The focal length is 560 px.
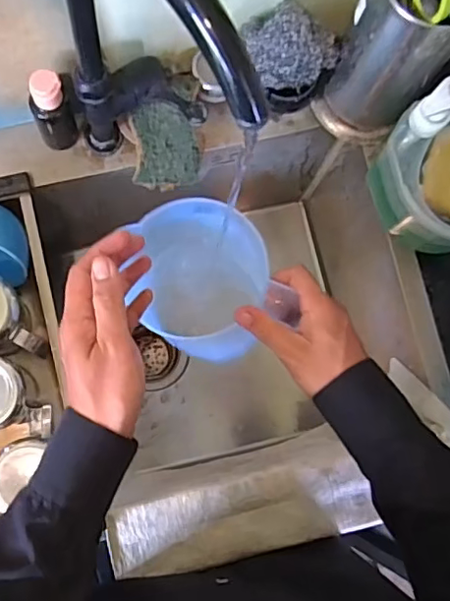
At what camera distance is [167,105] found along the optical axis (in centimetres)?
59.1

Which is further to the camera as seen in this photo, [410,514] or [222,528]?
[222,528]

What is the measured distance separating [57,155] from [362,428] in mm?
418

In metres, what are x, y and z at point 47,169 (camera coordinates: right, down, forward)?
(-0.191, -0.139, 0.607)

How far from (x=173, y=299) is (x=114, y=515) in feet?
0.83

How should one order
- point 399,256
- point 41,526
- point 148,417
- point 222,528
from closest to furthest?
point 41,526
point 222,528
point 399,256
point 148,417

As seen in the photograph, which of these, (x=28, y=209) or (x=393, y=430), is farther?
(x=28, y=209)

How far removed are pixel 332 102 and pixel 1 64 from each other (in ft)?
1.11

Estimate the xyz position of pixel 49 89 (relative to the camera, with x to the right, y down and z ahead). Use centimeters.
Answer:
(-16.2, -19.3, 52.8)

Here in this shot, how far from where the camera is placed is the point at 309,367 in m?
0.47

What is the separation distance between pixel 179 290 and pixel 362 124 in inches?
10.43

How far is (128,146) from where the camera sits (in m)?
0.62

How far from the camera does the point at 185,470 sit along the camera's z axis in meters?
0.66

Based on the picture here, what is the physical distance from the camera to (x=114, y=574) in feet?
1.73

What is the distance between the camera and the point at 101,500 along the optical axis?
1.254 ft

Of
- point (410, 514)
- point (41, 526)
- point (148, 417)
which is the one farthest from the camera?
point (148, 417)

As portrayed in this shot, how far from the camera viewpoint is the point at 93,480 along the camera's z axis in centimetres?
37.7

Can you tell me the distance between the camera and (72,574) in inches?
13.93

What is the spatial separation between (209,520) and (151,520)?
0.194 ft

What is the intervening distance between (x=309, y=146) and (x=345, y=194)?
7.9 cm

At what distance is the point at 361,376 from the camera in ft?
1.54

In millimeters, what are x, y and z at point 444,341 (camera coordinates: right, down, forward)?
(232, 46, 616)
